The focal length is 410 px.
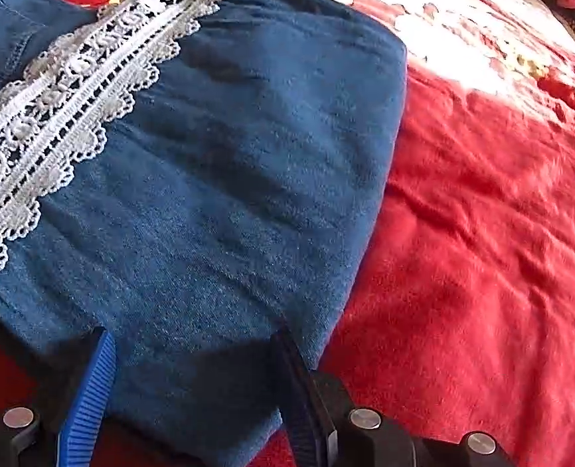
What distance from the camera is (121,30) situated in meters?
0.164

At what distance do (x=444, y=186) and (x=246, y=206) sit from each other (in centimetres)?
10.0

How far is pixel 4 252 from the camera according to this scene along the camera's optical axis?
0.357 ft

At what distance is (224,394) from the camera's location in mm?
106

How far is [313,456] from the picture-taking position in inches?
2.96

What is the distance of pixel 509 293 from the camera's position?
153mm

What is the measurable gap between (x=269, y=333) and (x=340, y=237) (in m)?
0.042

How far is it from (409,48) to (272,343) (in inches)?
10.56

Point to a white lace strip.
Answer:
(63, 95)

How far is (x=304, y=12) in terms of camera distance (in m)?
0.194

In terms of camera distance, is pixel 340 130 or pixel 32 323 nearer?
pixel 32 323

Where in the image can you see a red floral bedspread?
[528, 235]

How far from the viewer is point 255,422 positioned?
104mm

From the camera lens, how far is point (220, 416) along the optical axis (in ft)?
0.336

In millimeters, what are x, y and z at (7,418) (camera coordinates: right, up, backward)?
(-54, -39, -62)

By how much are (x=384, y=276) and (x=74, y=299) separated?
0.340ft

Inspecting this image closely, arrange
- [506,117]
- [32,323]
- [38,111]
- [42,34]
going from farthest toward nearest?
1. [506,117]
2. [42,34]
3. [38,111]
4. [32,323]

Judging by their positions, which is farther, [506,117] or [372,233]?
[506,117]

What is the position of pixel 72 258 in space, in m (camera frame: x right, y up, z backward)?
(-0.067, -0.008, -0.115)
